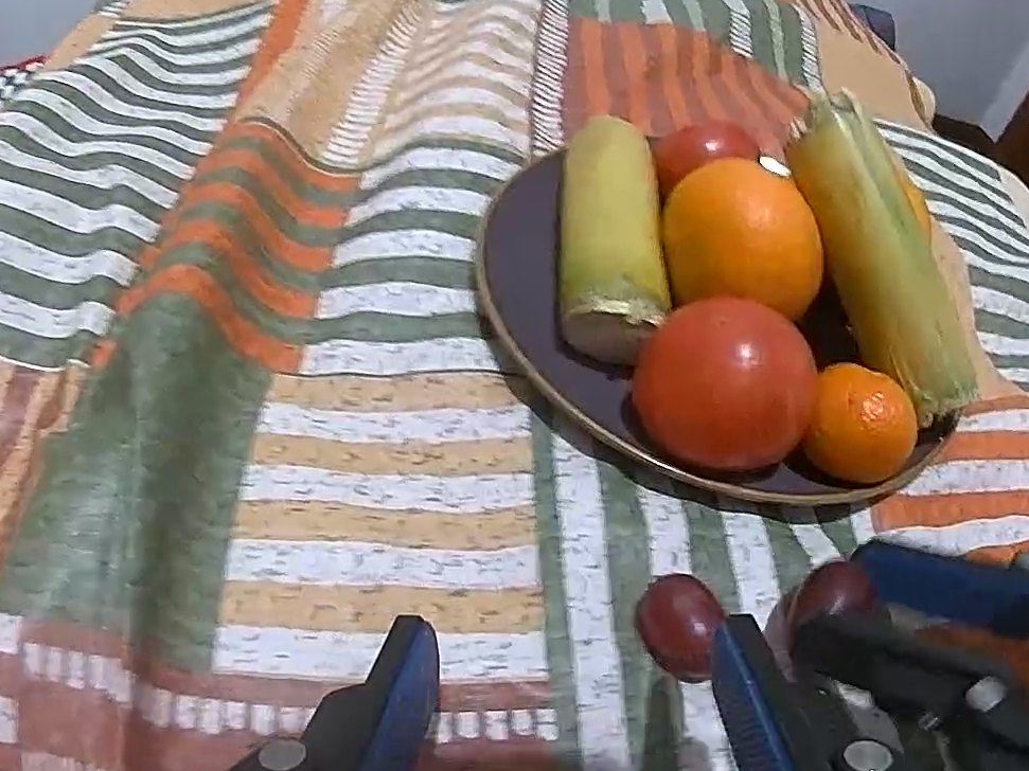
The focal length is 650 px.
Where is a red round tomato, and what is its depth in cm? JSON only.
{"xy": [726, 381], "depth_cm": 16.1}
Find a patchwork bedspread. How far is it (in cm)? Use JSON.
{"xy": [161, 400], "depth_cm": 14.5}
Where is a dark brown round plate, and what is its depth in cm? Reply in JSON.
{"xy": [520, 229], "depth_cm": 22.4}
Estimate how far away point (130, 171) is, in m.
0.21
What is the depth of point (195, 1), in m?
0.29
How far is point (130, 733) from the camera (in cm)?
11.0
